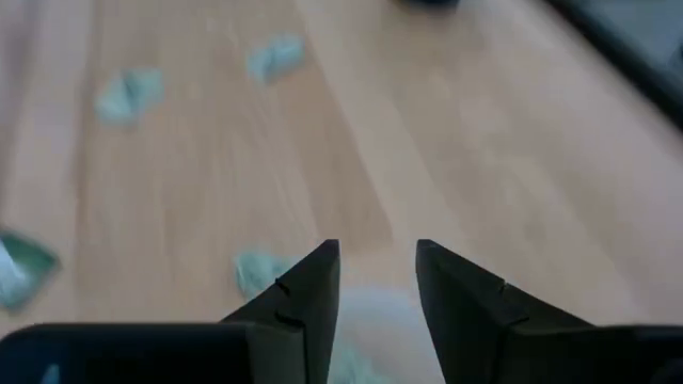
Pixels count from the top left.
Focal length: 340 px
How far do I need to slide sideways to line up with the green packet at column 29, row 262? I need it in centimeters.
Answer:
18.9 cm left
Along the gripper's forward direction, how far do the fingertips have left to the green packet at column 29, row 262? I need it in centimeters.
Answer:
7.0 cm
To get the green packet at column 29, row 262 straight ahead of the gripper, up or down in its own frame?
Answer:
down
